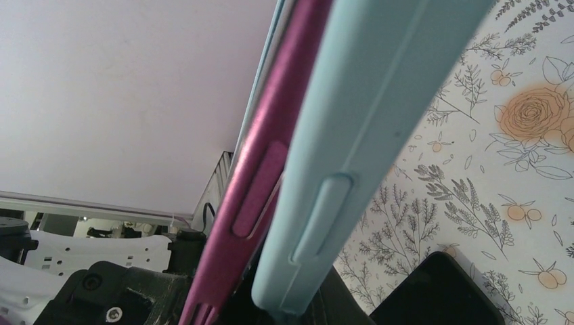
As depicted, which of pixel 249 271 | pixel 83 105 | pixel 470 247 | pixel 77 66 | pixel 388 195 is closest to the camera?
pixel 249 271

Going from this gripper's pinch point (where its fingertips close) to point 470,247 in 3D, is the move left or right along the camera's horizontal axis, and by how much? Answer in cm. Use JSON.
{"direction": "right", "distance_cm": 14.9}

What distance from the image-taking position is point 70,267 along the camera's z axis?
1.310 ft

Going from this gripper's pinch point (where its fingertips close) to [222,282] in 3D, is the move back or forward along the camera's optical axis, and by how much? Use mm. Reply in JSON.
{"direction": "back", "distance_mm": 25}

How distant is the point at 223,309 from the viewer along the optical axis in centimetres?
7.4

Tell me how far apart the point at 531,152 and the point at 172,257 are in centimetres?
51.2

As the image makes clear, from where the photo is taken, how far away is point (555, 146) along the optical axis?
207 millimetres

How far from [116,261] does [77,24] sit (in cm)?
44.0

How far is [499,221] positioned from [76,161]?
850 mm

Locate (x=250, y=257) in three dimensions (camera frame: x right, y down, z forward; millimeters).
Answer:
(-9, 21, 66)

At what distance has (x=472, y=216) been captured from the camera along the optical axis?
24.3 centimetres

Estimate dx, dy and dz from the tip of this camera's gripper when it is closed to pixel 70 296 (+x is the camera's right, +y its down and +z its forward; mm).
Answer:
(-108, 29, 44)

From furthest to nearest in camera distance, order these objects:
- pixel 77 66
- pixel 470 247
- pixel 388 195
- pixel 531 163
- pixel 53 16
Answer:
pixel 77 66 > pixel 53 16 > pixel 388 195 > pixel 470 247 > pixel 531 163

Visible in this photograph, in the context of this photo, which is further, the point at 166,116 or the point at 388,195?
the point at 166,116

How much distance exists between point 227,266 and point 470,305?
0.771 ft

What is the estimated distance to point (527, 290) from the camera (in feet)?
0.665

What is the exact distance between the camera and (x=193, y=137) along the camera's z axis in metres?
0.759

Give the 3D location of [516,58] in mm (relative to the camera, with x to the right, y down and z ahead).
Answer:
(190, -89, 240)

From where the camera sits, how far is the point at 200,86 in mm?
673

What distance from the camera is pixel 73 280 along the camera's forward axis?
0.468 feet

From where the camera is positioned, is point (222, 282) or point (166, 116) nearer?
point (222, 282)

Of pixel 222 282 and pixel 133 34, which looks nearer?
pixel 222 282

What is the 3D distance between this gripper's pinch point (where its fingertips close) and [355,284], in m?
0.269

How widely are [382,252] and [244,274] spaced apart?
0.275m

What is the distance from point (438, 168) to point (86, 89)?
2.245 ft

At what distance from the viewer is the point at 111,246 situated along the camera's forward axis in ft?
1.452

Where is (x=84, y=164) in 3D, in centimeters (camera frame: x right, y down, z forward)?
(-51.4, -0.1, 72.7)
